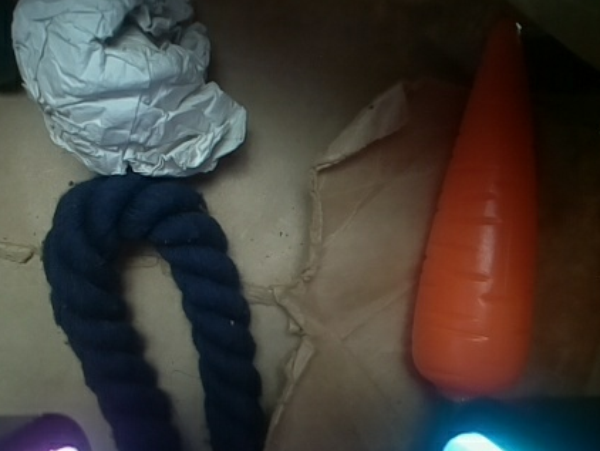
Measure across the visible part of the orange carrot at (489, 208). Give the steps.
Physical span ≈ 2.6 cm
Edge pixels: (437, 204), (538, 212)
Span in the image = √((538 − 437)² + (212 − 204)²) = 101 px
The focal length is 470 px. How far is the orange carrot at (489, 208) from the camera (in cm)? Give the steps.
Distance = focal length × physical span ÷ span in the image = 470 × 2.6 ÷ 101 = 12.1 cm
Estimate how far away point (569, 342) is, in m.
0.140
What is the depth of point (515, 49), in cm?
11.8
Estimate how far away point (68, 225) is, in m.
0.114
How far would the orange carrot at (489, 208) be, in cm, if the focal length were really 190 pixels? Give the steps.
Distance = focal length × physical span ÷ span in the image = 190 × 2.6 ÷ 101 = 4.9 cm
